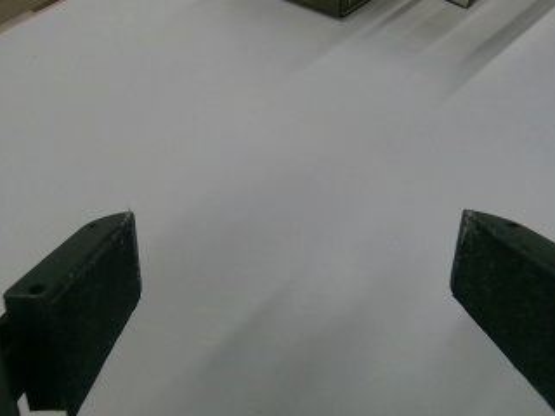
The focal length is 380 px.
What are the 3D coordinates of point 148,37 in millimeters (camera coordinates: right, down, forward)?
(-99, -130, 281)

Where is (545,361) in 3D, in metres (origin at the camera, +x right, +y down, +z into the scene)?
(0.050, 0.029, 0.073)

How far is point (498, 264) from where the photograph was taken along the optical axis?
0.083 m

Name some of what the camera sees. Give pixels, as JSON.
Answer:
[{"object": "drawer box", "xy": [333, 6]}]

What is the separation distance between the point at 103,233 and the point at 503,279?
8.7cm

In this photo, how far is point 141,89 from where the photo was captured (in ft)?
0.788

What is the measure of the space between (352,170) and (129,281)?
0.377ft

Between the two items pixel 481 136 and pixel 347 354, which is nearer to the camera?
pixel 347 354

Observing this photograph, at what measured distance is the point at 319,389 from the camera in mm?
122

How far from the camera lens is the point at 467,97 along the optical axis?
19.0 centimetres

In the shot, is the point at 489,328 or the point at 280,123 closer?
the point at 489,328

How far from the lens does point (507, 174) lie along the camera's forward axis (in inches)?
6.31

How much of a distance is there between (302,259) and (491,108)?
11.9cm

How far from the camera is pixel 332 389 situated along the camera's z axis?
122 millimetres

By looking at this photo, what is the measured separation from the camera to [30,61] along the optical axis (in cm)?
29.1

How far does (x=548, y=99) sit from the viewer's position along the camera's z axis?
18.2 centimetres

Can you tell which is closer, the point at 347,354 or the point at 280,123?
the point at 347,354

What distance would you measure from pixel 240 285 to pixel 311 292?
2.8 centimetres
